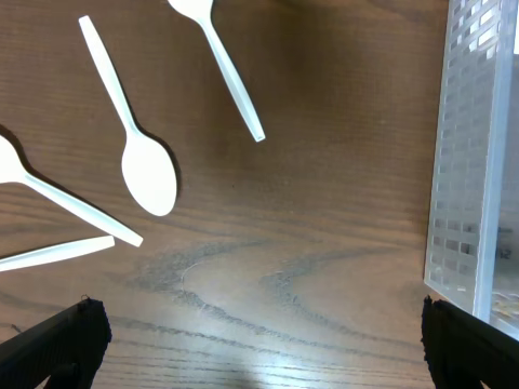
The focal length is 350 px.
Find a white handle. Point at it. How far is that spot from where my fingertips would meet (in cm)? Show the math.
Where the fingertips would meet: pixel (259, 319), depth ≈ 9.5 cm
White handle: pixel (77, 206), depth ≈ 27.3 cm
Forward = object depth − fingertip depth = 27.3 − 9.5 = 17.8 cm
Right of the fingertips ≈ -14.4 cm
Down from the fingertips ≈ -2.5 cm
Total distance = √(forward² + right² + down²) = √(17.8² + (-14.4)² + (-2.5)²) = 23.0 cm
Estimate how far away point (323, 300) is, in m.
0.279
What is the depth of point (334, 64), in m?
0.280
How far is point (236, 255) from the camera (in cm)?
27.8
